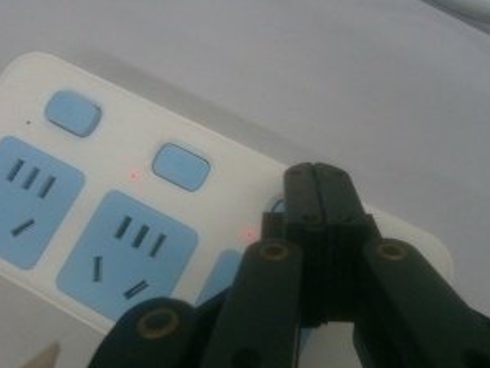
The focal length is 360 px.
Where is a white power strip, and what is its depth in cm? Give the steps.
Pixel: (96, 198)
Edge pixels: (43, 297), (152, 103)
Size in pixels = √((152 - 43)² + (297 - 103)²) = 223 px
Actual size ≈ 6.9 cm
Depth = focal length × actual size / size in pixels = 360 × 6.9 / 223 = 11.1 cm
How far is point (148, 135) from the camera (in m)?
0.119
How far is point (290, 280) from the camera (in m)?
0.063
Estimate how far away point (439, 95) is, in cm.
15.3
